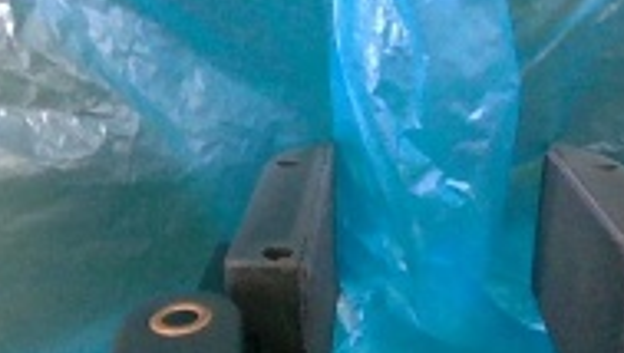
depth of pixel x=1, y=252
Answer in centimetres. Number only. 15.6
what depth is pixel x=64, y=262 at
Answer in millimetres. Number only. 158
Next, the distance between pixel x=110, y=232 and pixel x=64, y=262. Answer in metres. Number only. 0.012
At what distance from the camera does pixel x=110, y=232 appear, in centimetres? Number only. 15.7
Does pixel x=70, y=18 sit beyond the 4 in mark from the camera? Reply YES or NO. YES
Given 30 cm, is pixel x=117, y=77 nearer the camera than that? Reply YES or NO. YES
